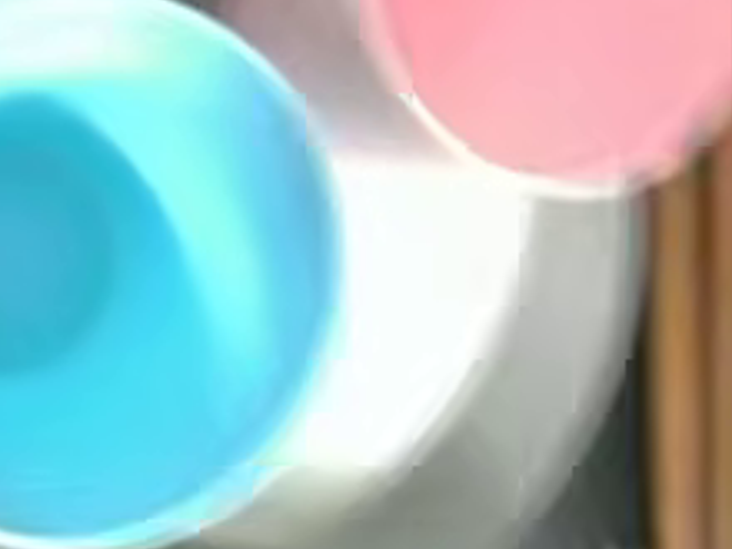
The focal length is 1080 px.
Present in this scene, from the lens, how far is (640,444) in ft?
0.987

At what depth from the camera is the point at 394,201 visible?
0.264 metres

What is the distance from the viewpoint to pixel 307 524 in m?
0.254

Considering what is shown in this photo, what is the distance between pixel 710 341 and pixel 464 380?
0.254ft

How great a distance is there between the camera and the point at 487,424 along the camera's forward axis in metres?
0.272

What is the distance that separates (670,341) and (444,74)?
15.1 cm

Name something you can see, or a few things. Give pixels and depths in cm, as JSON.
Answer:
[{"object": "blue cup", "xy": [51, 304], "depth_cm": 21.3}]

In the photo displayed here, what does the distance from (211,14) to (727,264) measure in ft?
0.520

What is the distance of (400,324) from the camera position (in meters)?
0.266

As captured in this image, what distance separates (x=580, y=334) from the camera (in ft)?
0.901

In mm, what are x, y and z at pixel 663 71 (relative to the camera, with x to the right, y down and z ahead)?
(51, -35, 200)

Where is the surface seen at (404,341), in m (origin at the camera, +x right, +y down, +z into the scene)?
(0.008, 0.016, 0.266)

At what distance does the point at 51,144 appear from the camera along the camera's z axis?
0.692ft

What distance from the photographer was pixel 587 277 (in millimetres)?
277
